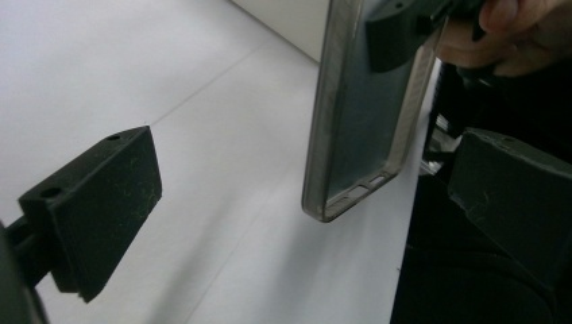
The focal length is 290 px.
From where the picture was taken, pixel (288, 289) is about 172 millimeters away.
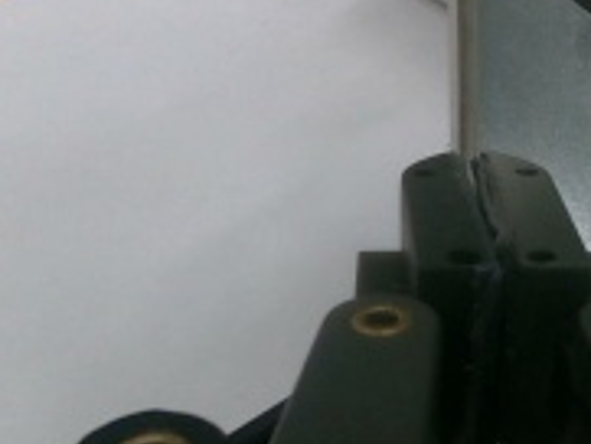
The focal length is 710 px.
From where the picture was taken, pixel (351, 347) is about 76 millimeters away.
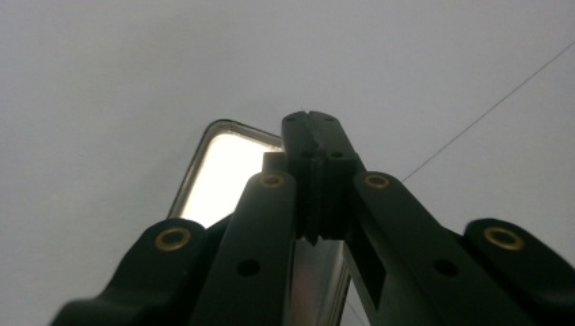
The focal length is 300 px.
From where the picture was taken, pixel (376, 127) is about 147 millimeters away.
